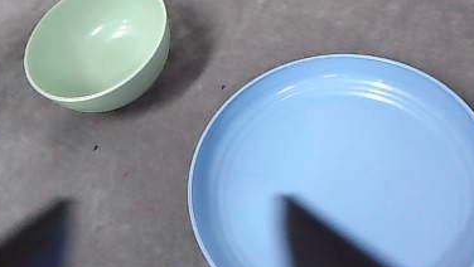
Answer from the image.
(1) Determine the left-right offset of the green bowl located at [96, 51] from the fingertips.
Solution: Left by 3.0 inches.
(2) How long is a straight line from the fingertips to the blue plate located at [362, 136]?
Solution: 12.5 inches.
(3) How far away along the pointing direction is the green bowl located at [96, 51] from the gripper fingertips?
Solution: 16.8 inches.
